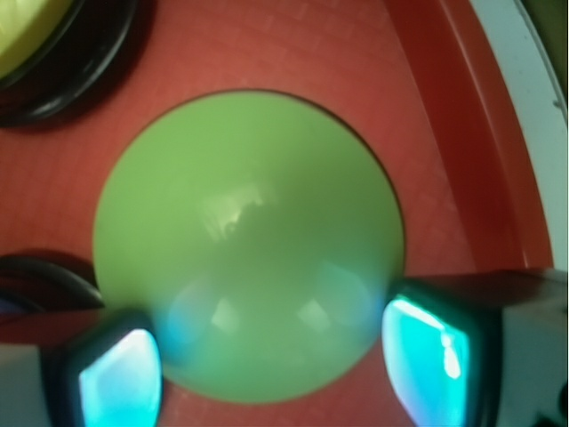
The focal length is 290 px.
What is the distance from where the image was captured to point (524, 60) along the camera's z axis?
0.096m

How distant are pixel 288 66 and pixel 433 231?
0.074 metres

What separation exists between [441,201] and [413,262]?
0.023 m

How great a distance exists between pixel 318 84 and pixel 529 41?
85mm

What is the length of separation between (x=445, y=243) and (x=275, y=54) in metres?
0.086

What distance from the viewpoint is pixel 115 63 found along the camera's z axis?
9.2 centimetres

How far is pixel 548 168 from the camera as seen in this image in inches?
3.90

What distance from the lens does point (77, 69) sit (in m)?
0.086

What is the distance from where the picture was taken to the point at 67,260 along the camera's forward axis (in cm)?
8.7

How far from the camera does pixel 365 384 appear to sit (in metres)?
0.099

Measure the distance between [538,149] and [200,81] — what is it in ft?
0.403

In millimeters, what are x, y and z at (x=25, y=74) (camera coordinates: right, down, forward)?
(-68, -40, 74)

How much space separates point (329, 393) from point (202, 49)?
0.123 m

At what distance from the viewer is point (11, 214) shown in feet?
0.291

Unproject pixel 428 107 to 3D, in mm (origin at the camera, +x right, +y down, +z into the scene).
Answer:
(53, -37, 95)

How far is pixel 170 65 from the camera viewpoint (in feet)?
0.305

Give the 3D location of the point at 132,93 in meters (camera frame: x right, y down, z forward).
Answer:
(-0.045, -0.040, 0.093)

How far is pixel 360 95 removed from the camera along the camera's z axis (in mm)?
95
